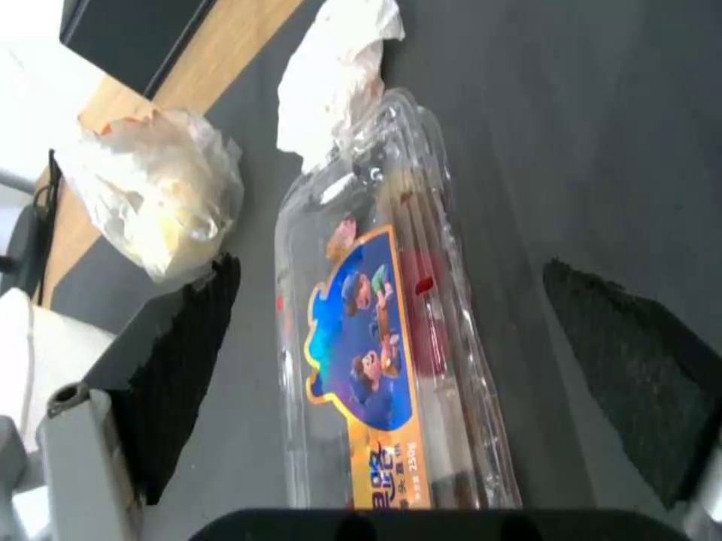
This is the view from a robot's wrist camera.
From where the picture was taken, the spot at pixel [203, 147] is about 26.4 cm away.
As for the spot at pixel [189, 57] and the spot at pixel [268, 445], the farther away is the spot at pixel [189, 57].
From the lens, the spot at pixel [540, 214] is about 16.3 cm away.
The distance from the camera to the spot at pixel [504, 412] is 15.7 cm.
